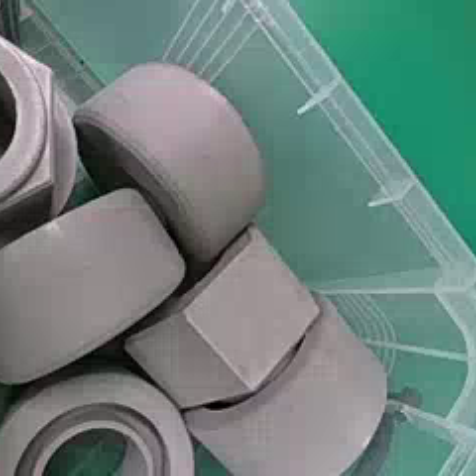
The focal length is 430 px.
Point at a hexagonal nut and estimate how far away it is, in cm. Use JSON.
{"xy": [211, 352], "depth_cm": 18.7}
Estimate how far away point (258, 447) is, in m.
0.188
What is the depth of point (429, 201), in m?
0.165
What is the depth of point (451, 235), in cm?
16.8
